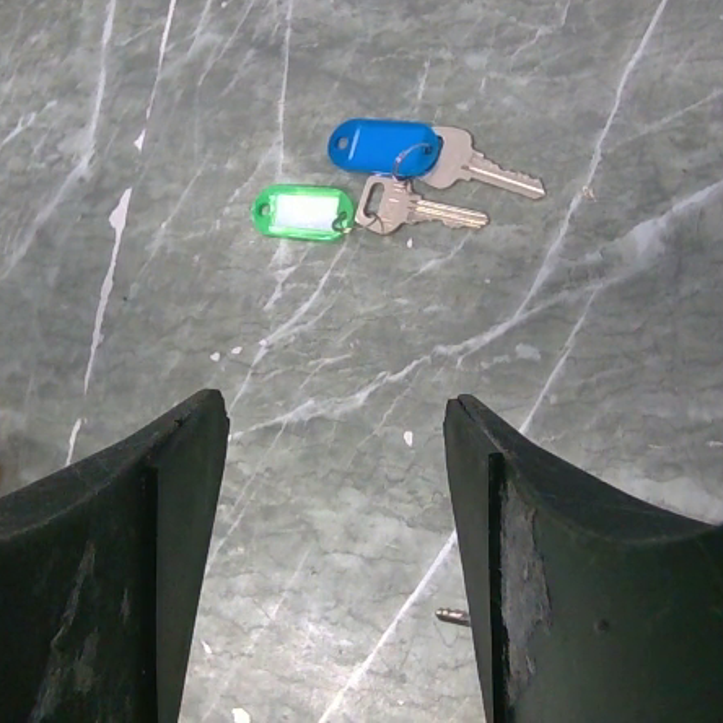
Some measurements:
Operator: If I nudge the green-tagged key at column 287, row 210 away from the blue-tagged key at column 399, row 148, which way does it travel in the photo, left or right?
Robot: left
Operator: From the camera's view, does putting your hand on the left side of the green-tagged key at column 287, row 210 and pushing move the green-tagged key at column 287, row 210 toward the blue-tagged key at column 399, row 148?
Robot: yes
